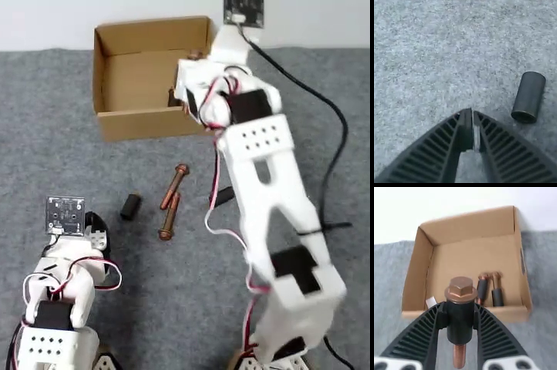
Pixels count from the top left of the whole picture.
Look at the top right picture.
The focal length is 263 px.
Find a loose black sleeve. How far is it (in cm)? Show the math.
Position in the image: (529, 97)
Opposite edges: (521, 123), (536, 72)
Size in pixels = sqrt((536 - 521)^2 + (123 - 72)^2) = 53 px
Physical size: about 3.8 cm
Depth = focal length * physical size / size in pixels = 263 * 3.8 / 53 = 18.9 cm
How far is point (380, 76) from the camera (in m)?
0.21
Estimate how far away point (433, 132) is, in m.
0.11
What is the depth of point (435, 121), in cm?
18.7
